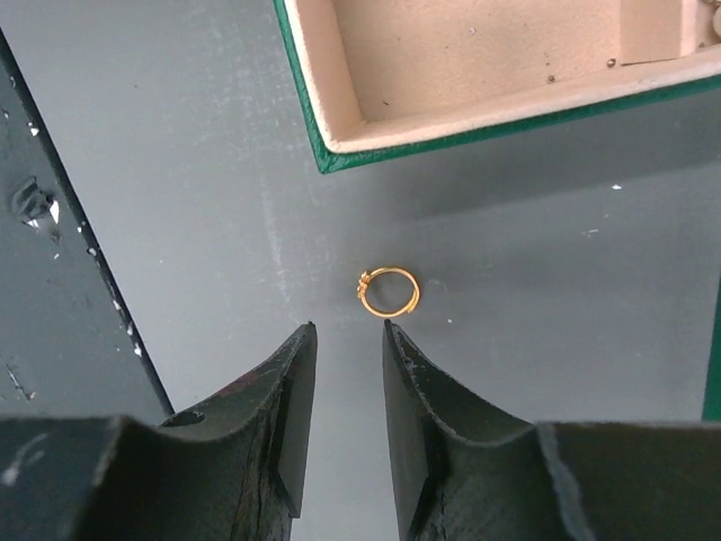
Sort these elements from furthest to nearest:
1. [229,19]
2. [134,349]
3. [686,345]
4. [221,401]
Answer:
[134,349], [686,345], [229,19], [221,401]

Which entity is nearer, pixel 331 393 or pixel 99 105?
pixel 99 105

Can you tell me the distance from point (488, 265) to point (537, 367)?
0.05 meters

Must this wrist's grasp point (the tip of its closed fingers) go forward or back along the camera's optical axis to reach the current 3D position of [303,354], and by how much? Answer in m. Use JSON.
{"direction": "back", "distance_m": 0.034}

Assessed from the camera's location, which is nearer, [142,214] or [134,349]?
[142,214]

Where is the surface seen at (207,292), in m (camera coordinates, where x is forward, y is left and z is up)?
(0.177, 0.061, -0.007)

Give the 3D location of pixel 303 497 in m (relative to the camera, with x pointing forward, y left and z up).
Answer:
(0.217, 0.028, -0.110)

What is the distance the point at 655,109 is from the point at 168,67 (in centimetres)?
15.7

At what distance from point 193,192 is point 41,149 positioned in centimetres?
5.8

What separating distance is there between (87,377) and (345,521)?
141 mm

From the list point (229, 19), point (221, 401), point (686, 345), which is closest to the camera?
point (221, 401)

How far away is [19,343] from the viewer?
0.19 metres

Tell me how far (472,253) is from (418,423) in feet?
0.32

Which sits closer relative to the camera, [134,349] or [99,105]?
[99,105]

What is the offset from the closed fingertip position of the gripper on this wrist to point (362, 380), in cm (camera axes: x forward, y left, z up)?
(3.7, -0.4, -2.4)

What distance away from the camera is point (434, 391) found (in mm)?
90

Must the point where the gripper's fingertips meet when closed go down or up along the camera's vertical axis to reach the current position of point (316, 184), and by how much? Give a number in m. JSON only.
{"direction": "up", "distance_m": 0.052}

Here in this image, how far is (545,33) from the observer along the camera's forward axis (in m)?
0.13

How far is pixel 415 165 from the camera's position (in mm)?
150

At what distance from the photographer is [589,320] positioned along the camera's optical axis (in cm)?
16.4

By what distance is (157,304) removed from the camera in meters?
0.18

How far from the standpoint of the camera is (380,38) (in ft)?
0.43

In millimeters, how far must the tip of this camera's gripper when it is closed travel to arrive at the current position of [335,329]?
30

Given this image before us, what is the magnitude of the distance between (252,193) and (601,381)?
0.502 ft

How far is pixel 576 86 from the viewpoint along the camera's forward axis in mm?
94

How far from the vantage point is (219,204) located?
16.3 cm

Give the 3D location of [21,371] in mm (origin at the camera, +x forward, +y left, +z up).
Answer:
(199, 154, -44)
